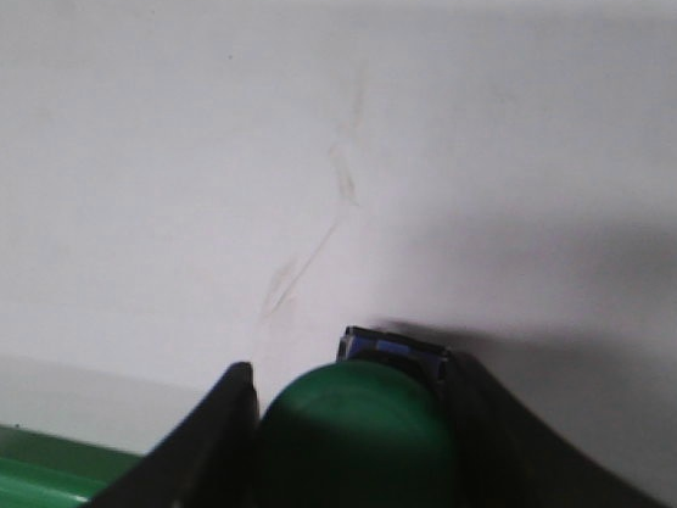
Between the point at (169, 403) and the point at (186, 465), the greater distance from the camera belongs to the point at (169, 403).
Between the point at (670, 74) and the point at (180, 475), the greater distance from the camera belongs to the point at (670, 74).
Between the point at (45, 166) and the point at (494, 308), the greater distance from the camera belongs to the point at (45, 166).
